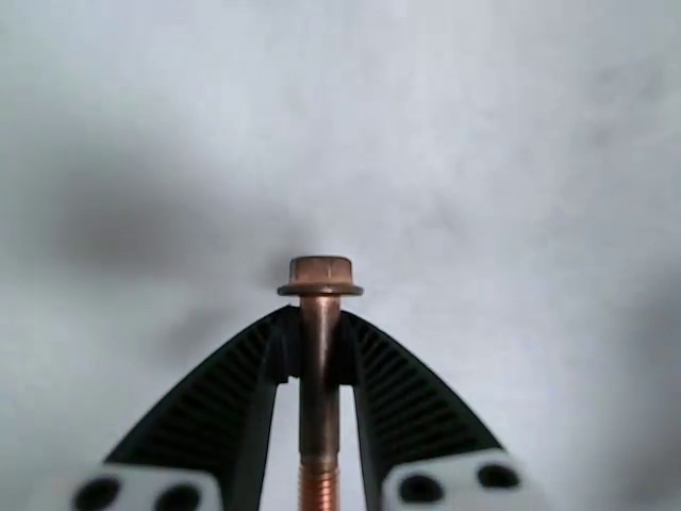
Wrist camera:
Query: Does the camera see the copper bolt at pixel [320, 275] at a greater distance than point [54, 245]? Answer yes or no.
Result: no
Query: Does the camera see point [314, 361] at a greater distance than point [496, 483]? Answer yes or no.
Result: yes
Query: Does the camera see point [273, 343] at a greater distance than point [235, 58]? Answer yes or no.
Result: no
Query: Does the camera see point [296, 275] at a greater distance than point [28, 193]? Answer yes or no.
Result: no
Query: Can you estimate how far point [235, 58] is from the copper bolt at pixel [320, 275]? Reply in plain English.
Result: Roughly 71 mm.
